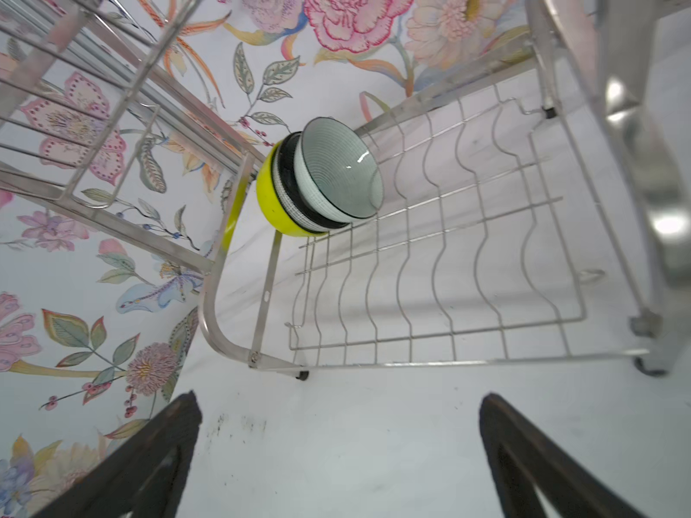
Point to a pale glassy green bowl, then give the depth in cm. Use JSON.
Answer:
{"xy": [343, 175], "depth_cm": 32.0}

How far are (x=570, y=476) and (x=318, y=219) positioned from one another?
10.22 inches

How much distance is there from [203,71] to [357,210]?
42.0cm

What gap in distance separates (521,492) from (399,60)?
462 mm

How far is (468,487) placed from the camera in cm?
22.9

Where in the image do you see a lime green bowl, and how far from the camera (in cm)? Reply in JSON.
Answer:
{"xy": [277, 210], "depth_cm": 29.8}

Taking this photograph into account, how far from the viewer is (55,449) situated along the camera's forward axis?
1.513ft

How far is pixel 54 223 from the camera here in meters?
0.461

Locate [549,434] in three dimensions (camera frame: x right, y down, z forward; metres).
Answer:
(0.141, 0.114, 0.213)

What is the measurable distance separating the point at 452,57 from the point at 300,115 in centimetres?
27.6

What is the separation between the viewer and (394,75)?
1.403 feet

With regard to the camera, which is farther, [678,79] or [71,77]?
[71,77]

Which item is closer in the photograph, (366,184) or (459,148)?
(366,184)

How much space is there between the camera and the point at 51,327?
457mm

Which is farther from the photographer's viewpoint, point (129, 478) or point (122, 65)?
point (122, 65)

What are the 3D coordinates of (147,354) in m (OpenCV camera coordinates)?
(-0.391, 0.174, 0.562)

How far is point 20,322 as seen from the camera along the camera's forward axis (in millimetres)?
431

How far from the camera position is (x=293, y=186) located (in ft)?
0.940

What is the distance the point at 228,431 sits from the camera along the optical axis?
1.332 ft
